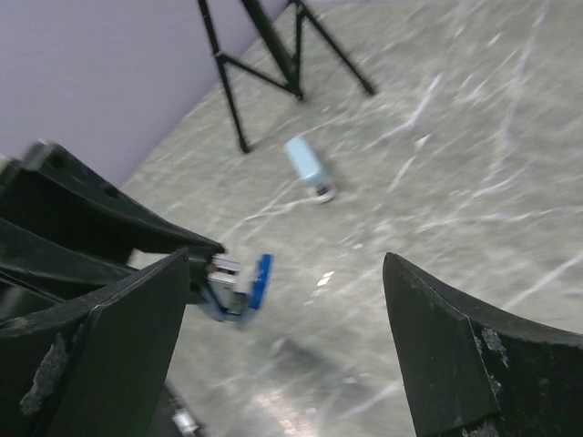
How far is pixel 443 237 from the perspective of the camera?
373 millimetres

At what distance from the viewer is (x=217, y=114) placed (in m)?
0.70

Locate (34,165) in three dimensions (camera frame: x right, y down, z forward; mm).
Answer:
(-146, -29, 196)

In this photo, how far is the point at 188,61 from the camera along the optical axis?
0.75 metres

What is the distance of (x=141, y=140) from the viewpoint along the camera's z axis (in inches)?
29.06

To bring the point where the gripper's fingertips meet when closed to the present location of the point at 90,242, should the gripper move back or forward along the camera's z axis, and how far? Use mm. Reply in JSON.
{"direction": "forward", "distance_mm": 61}

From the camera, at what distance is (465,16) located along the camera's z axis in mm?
544

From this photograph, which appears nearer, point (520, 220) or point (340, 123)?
point (520, 220)

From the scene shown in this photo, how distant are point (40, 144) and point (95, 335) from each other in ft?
0.59

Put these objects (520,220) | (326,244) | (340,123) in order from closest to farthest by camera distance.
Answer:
(520,220), (326,244), (340,123)

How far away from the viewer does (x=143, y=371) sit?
0.11 m

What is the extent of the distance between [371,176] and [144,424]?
392 millimetres

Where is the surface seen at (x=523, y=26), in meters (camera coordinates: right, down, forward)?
(0.306, -0.258, 0.482)

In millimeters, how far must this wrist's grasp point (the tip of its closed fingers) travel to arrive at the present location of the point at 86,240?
133

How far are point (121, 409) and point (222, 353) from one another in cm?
33.5

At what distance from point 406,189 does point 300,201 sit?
14.0 centimetres

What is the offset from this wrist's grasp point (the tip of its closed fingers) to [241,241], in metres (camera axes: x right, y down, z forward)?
(-0.071, 0.015, 0.339)

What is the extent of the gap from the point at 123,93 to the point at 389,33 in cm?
50.2

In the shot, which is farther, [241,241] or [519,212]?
[241,241]

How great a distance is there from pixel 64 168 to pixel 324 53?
1.821 ft

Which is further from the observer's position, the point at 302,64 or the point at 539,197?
the point at 302,64

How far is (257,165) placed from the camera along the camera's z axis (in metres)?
0.56

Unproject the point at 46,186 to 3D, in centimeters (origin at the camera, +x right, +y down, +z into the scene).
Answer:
(-14.1, -1.7, 19.9)

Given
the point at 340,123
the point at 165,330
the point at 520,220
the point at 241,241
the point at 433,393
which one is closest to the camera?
the point at 433,393

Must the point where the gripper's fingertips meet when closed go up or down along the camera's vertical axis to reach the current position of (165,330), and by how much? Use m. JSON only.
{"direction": "down", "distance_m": 0.021}

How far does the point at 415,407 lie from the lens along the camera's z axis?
109 mm

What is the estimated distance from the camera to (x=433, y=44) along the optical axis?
54.1cm
